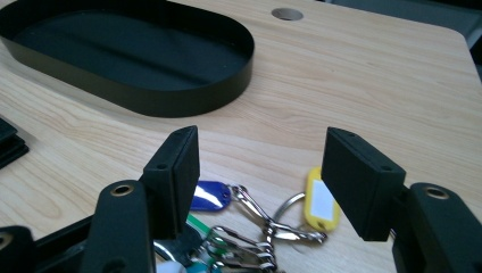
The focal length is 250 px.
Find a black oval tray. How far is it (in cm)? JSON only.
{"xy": [156, 54], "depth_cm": 27.8}
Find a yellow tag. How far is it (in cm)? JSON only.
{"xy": [322, 207], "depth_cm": 15.5}
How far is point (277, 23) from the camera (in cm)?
35.7
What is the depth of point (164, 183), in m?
0.070
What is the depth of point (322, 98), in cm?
24.3
